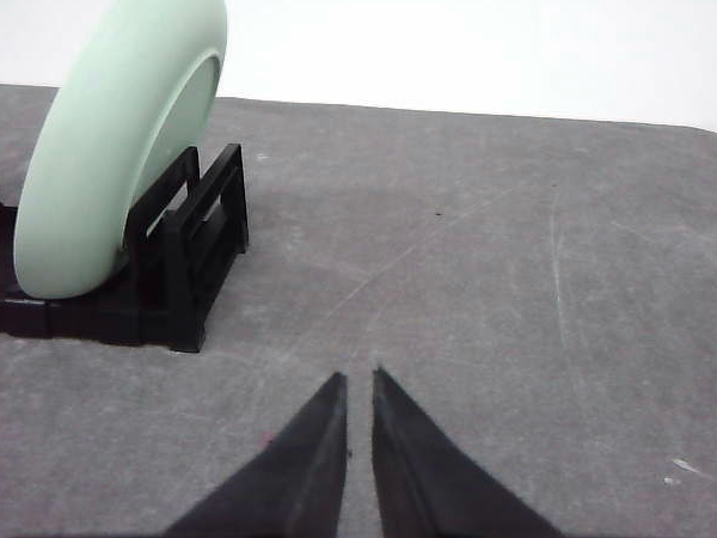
Question: If you measured from the camera, would the surface at x=53, y=36 or the surface at x=663, y=446 be closer? Tell me briefly.
Answer: The surface at x=663, y=446.

Question: In the actual world, the surface at x=710, y=164 is how far from the surface at x=497, y=17 (inches)? Tell me briefly.
Answer: ~11.4 inches

Question: Let me check the distance from the surface at x=506, y=401 to the surface at x=562, y=415. Answer in inches. Tell me briefly.
Answer: Approximately 1.1 inches.

Question: Guess how far the surface at x=506, y=401 is from the lens. Answer in inches. Tell me briefly.
Answer: Its depth is about 11.1 inches.

